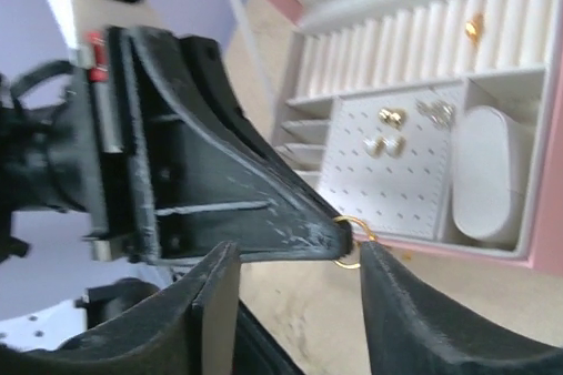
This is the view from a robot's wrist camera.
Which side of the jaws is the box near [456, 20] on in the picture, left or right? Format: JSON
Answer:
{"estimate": "right"}
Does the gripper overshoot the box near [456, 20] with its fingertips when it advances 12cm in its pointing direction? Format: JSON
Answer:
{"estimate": false}
